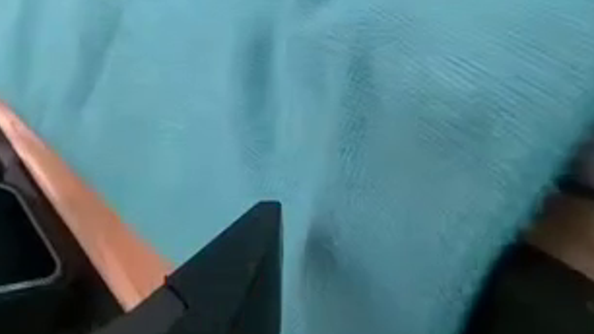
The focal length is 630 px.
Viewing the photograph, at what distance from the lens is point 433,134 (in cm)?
9.4

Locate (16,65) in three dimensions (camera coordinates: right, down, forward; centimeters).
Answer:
(-8.5, -3.1, 19.0)

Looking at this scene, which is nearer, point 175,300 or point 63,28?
point 175,300

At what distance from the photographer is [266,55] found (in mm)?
121

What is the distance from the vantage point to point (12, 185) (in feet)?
0.650

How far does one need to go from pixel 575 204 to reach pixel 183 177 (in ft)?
0.271

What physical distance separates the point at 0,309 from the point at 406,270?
0.117 metres

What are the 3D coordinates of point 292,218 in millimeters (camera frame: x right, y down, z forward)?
(-1, 9, 116)

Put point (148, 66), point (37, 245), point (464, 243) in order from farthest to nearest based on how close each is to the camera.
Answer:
point (37, 245)
point (148, 66)
point (464, 243)

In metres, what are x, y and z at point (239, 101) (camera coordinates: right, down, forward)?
(-0.011, -0.013, 0.127)

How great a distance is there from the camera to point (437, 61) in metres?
0.093

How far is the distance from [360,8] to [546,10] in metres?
0.031

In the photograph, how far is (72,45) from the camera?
169 mm

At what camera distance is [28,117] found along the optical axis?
0.185 metres

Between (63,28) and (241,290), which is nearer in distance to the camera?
(241,290)

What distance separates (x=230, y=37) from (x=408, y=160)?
5.1cm

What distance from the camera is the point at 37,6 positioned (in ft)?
0.600

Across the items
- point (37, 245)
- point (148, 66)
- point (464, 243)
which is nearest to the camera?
point (464, 243)

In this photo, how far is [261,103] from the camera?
0.123 m

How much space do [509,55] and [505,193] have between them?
0.019 m

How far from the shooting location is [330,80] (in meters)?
0.107

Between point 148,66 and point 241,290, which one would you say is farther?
point 148,66

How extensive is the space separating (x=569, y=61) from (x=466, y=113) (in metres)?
0.015
